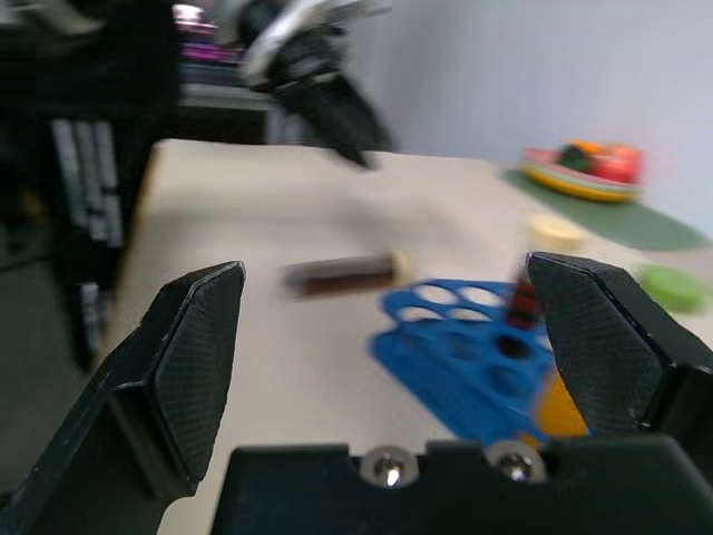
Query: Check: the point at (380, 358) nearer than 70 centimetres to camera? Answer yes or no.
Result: yes
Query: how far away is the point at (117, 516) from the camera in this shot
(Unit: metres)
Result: 0.06 metres
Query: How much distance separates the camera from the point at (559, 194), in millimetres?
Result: 761 millimetres
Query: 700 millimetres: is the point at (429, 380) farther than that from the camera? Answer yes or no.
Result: no
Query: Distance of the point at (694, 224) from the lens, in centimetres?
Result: 69 centimetres
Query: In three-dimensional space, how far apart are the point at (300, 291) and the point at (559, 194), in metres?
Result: 0.58 metres
